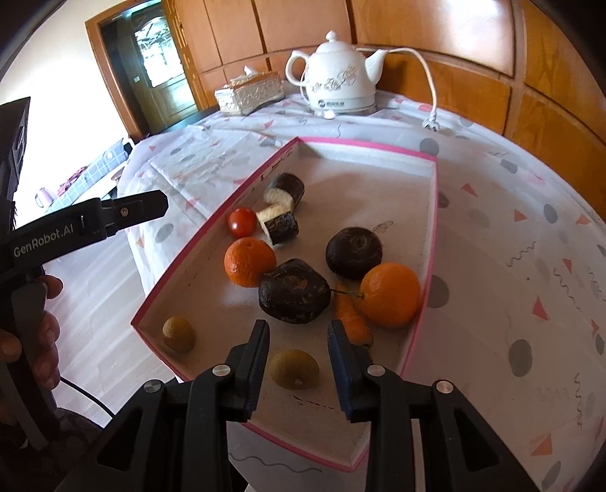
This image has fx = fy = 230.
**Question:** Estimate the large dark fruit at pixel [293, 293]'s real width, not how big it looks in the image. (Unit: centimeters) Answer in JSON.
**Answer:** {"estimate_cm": 4.3}

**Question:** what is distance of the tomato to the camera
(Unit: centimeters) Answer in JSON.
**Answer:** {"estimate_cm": 20.4}

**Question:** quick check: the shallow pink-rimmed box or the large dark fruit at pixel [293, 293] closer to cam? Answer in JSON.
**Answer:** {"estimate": "large dark fruit"}

